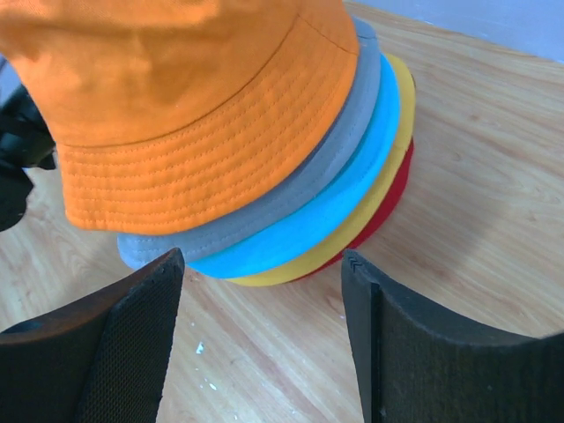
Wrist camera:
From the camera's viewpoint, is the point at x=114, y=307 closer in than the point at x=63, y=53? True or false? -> True
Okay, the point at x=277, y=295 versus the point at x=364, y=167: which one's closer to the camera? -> The point at x=364, y=167
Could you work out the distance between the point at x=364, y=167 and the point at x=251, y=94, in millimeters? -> ~90 millimetres
